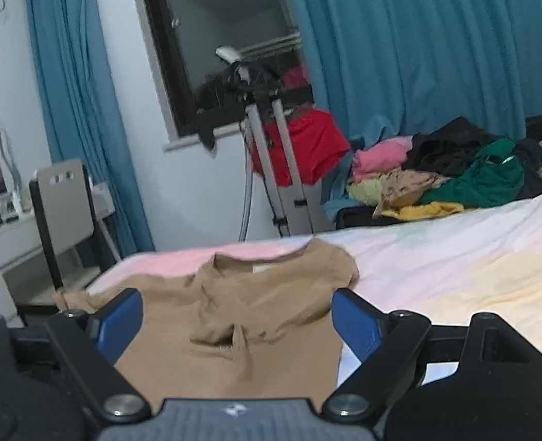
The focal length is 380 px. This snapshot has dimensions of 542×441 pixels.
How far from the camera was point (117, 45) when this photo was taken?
1.740m

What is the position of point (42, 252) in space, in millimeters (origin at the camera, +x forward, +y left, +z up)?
(1365, 930, -139)

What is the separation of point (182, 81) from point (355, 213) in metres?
1.152

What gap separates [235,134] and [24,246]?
41.67 inches

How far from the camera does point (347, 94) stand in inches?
58.67

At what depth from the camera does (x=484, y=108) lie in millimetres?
1413

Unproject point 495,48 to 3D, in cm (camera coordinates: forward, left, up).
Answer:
(131.2, -98.0, 71.3)

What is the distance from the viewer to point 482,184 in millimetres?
1083

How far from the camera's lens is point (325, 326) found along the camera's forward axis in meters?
0.441

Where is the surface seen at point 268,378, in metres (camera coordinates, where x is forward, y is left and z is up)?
(0.371, 0.000, -0.163)

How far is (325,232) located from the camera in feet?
5.055

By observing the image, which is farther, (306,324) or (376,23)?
(376,23)

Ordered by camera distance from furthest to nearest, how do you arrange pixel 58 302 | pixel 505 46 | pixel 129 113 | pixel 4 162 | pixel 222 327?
pixel 129 113 > pixel 4 162 > pixel 505 46 > pixel 58 302 > pixel 222 327

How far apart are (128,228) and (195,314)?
61.91 inches

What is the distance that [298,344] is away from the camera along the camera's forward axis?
417mm

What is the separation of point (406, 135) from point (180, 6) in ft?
4.286

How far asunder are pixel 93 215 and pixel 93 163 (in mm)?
429

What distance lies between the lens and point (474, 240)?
54.2 cm

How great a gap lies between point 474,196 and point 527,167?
0.214m

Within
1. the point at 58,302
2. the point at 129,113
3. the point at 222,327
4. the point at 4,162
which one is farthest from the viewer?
the point at 129,113

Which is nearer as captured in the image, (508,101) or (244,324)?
(244,324)

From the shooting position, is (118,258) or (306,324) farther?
(118,258)

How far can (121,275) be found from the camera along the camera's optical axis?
0.735 meters
